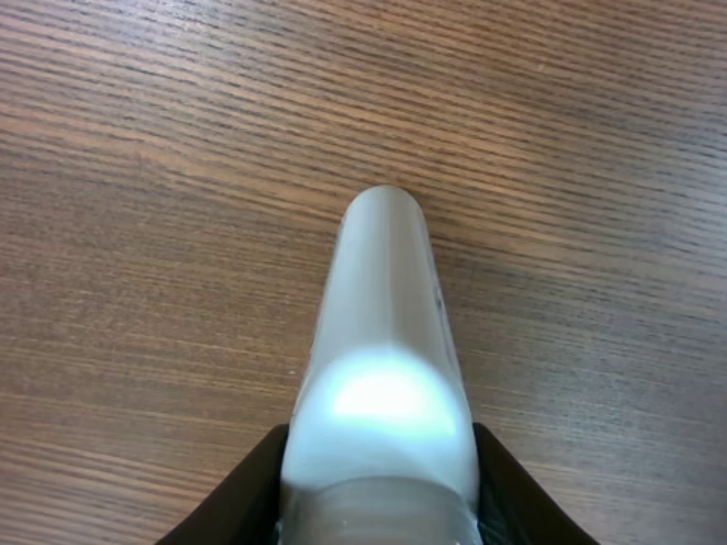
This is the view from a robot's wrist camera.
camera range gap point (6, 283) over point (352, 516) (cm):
10.6
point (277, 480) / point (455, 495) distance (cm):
2.7
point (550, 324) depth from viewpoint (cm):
17.1
